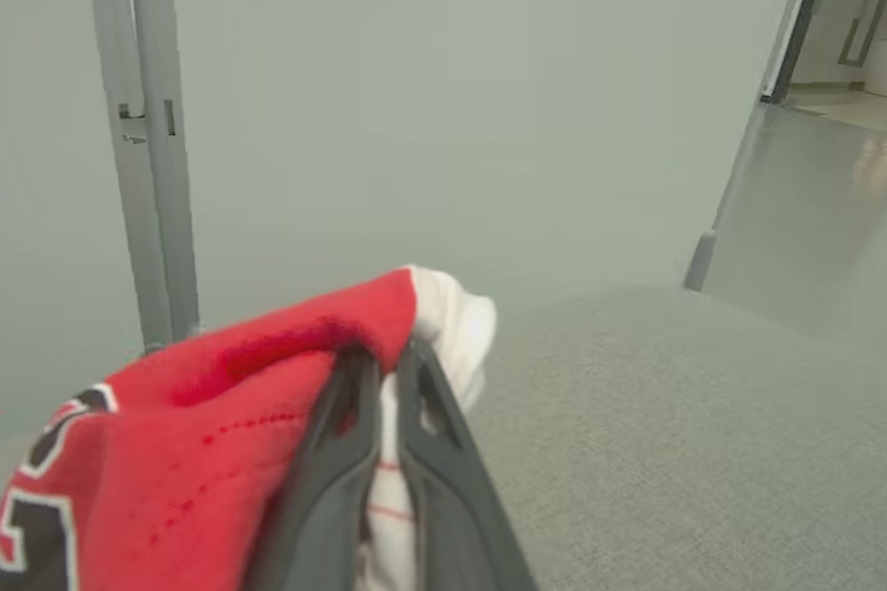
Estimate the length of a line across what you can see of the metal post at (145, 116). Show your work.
Physical span ≈ 6.9 cm
Edge pixels: (110, 119), (184, 113)
Span in the image = √((184 − 110)² + (119 − 113)²) = 74 px
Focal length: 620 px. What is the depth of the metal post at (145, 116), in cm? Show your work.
Distance from the camera = focal length × physical span / span in the image = 620 × 6.9 / 74 = 57.8 cm
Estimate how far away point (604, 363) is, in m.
0.483
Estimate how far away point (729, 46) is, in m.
0.945
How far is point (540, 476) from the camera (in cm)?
35.8
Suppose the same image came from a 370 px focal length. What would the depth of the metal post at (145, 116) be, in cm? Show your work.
Distance from the camera = focal length × physical span / span in the image = 370 × 6.9 / 74 = 34.5 cm
